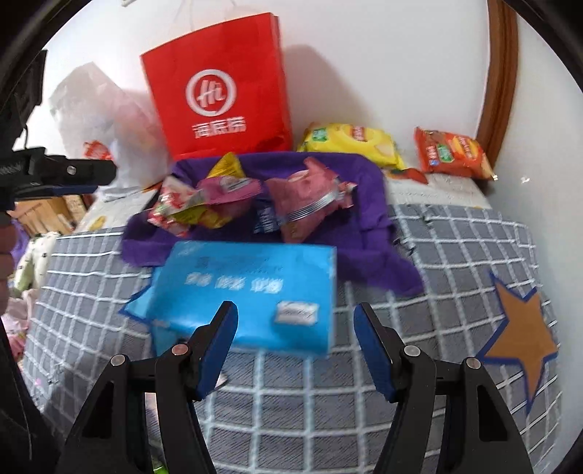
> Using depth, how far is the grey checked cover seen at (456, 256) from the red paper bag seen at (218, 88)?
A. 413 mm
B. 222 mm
A
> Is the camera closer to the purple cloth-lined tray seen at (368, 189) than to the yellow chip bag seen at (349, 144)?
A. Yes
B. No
A
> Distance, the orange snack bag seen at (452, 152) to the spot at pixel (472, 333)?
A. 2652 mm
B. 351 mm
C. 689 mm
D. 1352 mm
B
